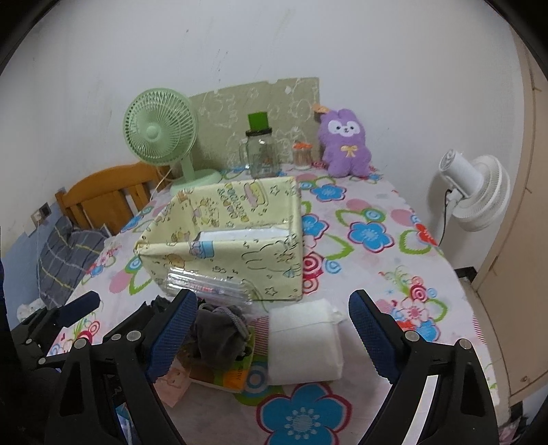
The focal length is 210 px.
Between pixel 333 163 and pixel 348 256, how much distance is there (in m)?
0.320

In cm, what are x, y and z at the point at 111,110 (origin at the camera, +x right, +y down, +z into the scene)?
(-65.9, -50.9, 55.6)

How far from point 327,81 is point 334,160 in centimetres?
26.9

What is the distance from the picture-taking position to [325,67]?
1.558 ft

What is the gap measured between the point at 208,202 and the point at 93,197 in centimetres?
93.3

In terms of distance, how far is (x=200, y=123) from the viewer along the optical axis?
2.019ft

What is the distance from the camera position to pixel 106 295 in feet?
0.933

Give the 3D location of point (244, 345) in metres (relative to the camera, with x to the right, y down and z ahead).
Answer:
(-0.027, 0.106, 0.182)

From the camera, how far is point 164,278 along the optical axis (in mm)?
241

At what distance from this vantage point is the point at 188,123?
43.6 cm

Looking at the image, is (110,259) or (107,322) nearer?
(107,322)

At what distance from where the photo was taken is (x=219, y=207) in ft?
1.129

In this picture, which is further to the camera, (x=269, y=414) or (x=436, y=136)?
(x=436, y=136)

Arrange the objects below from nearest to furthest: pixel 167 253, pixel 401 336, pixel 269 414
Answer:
pixel 401 336 < pixel 269 414 < pixel 167 253

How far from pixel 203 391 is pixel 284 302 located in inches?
5.73

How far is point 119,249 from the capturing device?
39.8 centimetres

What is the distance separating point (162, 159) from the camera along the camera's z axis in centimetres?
47.9

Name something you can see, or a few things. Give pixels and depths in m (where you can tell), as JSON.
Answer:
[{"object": "white fan", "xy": [476, 192]}, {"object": "grey cloth pouch", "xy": [219, 335], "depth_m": 0.159}, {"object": "yellow fabric bin", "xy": [233, 240]}]
